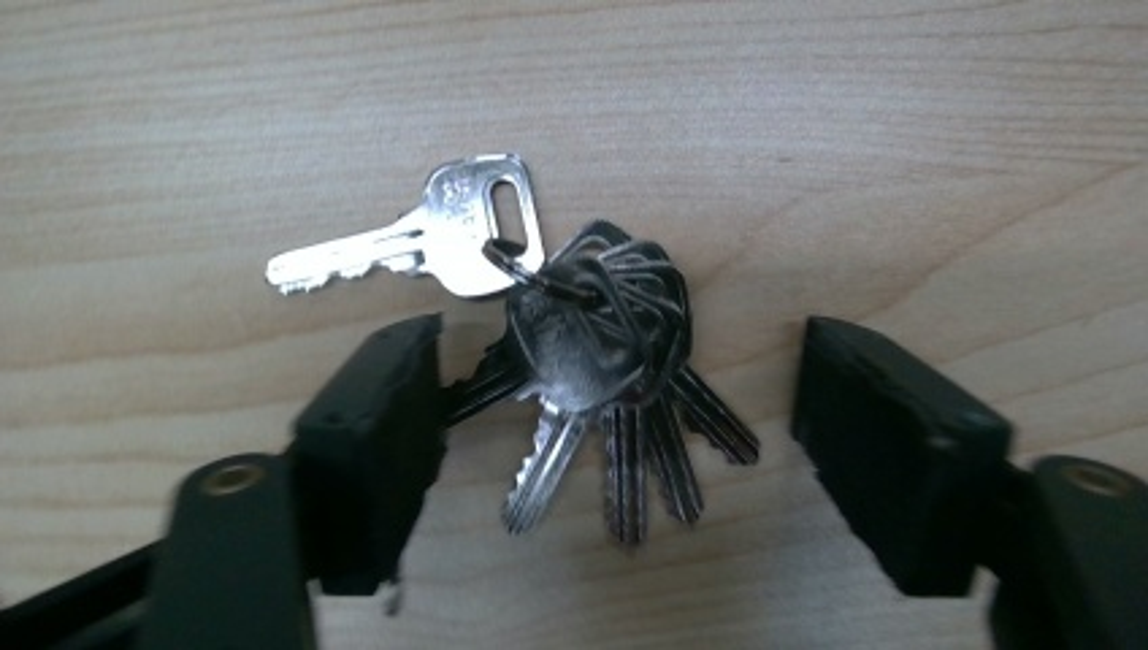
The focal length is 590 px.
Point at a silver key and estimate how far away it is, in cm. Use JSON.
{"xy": [431, 242], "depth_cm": 10.4}
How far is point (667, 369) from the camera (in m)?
0.10
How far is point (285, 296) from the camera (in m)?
0.11
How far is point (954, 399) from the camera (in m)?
0.07
